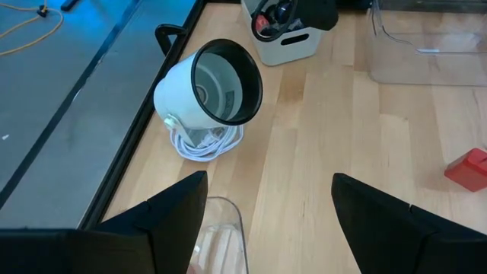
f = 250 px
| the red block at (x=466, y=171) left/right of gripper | Right. |
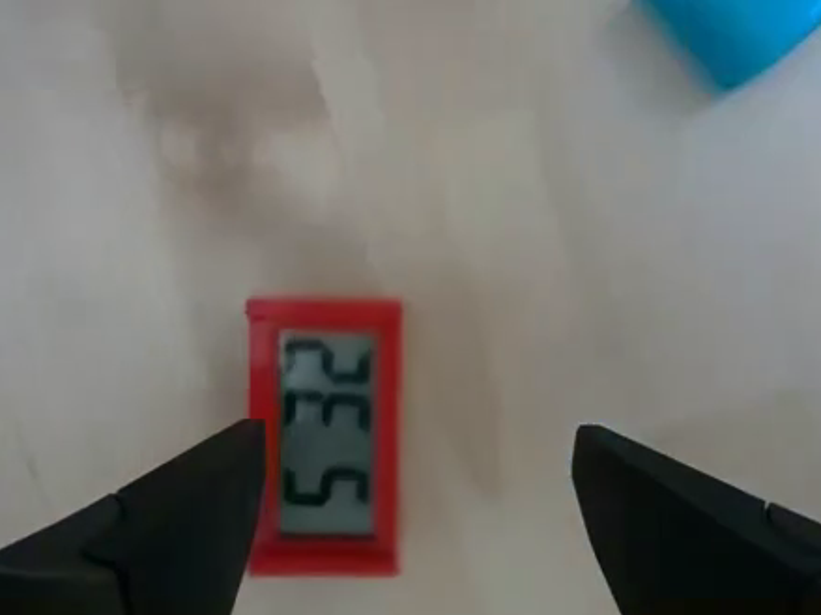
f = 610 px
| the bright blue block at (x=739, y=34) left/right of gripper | Right. |
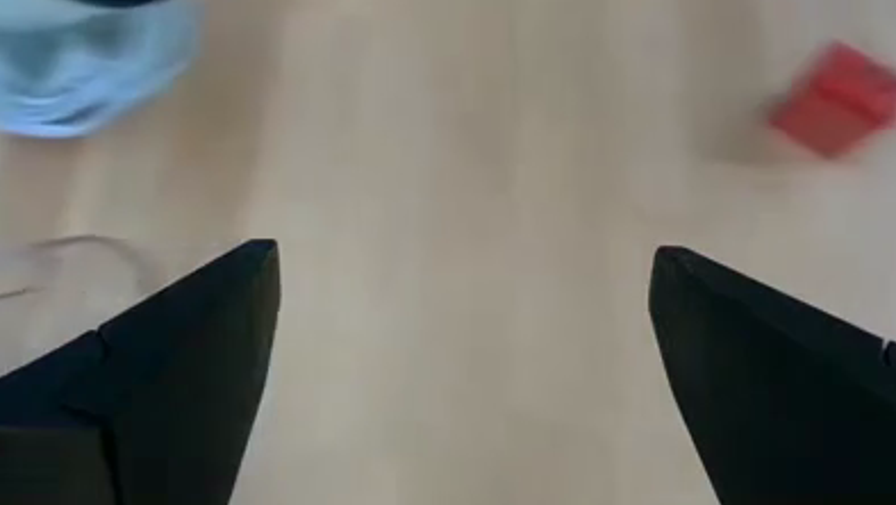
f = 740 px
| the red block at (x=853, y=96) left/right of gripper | Right. |
